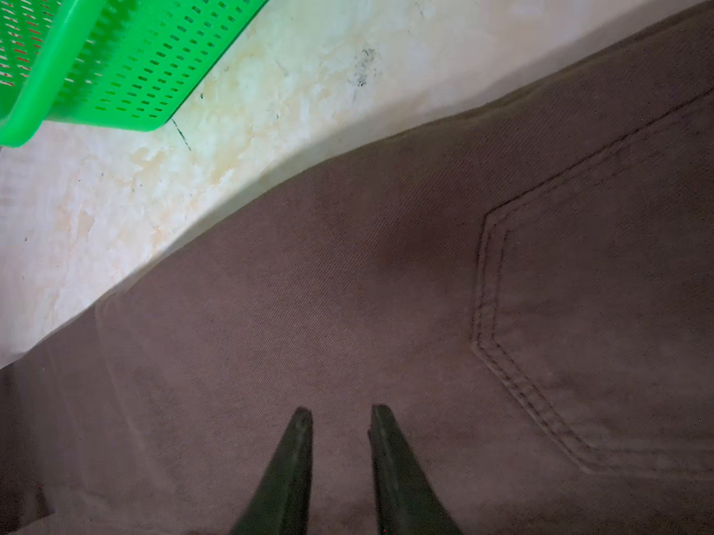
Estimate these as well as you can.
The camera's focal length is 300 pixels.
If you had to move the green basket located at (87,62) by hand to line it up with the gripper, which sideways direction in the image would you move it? right
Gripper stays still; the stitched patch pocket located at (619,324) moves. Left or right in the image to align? left
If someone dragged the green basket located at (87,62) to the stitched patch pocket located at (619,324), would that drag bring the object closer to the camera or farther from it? closer
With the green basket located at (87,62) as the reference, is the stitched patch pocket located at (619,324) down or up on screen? down
